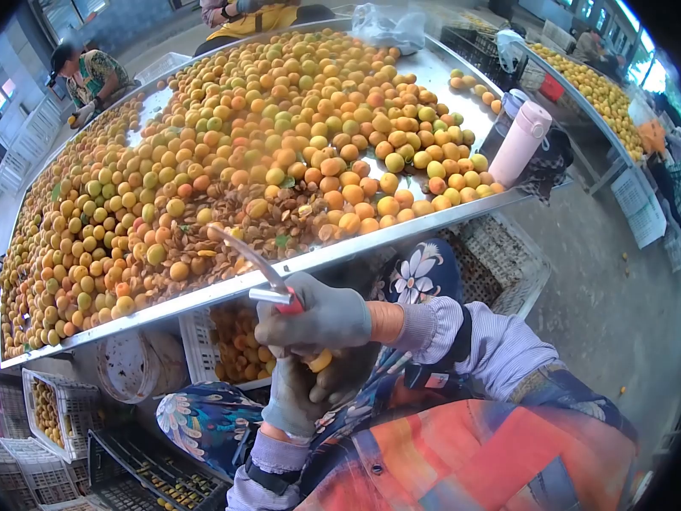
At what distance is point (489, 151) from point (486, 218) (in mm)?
276

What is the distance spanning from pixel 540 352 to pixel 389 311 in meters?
0.18

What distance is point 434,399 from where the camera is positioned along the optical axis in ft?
1.09

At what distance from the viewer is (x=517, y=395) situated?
0.619 ft

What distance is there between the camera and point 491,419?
0.591 feet

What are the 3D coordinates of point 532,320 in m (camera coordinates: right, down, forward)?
(0.720, 0.231, 0.759)

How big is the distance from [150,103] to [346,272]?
102.8 centimetres

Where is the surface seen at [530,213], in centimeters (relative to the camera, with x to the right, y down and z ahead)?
(87.4, -19.8, 95.8)

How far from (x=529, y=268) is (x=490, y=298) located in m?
0.20

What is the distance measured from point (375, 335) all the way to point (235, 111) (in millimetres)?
617

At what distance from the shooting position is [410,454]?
222 millimetres

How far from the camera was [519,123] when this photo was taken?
0.34m

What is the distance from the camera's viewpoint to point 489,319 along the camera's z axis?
0.881ft

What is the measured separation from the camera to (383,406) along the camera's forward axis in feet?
1.13

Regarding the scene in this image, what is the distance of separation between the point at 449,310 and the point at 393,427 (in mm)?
148

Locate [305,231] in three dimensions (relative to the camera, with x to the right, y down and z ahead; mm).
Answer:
(-60, -41, 449)

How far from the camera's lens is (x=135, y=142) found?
62.3 cm

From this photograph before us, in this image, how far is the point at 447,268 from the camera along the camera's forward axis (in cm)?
38.7
